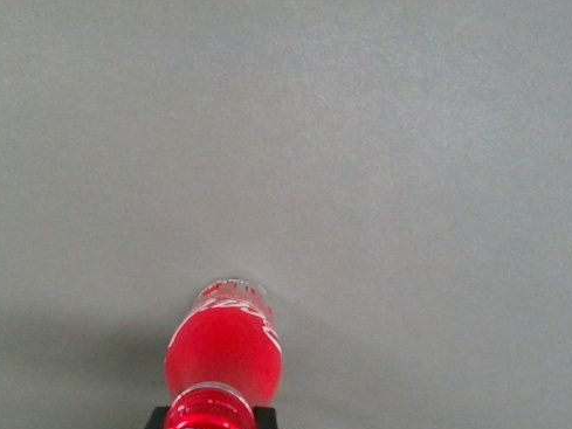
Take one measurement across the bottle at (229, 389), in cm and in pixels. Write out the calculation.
Real size ~ 4.0 cm
Endpoints: (168, 385), (275, 392)
Size in the image = sqrt((275 - 168)**2 + (392 - 385)**2) = 107 px
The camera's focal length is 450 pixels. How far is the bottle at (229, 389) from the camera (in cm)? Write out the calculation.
Distance from the camera = focal length * real size / size in the image = 450 * 4.0 / 107 = 16.8 cm
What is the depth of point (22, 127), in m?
0.288
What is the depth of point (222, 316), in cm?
18.1
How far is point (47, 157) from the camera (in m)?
0.290
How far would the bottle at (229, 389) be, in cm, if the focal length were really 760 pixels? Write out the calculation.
Distance from the camera = focal length * real size / size in the image = 760 * 4.0 / 107 = 28.4 cm
